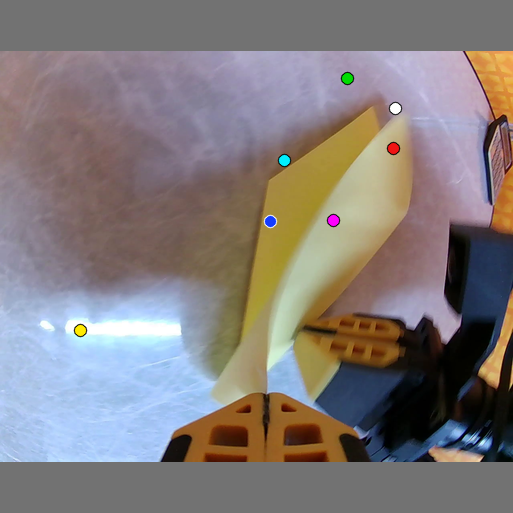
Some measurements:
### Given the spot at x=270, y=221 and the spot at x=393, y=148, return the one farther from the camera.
spot at x=393, y=148

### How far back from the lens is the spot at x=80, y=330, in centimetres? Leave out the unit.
10.5

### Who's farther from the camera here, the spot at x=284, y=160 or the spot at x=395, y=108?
spot at x=395, y=108

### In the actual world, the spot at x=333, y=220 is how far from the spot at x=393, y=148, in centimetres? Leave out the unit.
8.7

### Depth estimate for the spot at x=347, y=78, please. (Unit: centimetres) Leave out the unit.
13.2

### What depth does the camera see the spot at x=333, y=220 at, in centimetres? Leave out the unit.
15.7

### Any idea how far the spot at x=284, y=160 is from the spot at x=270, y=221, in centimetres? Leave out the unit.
3.4

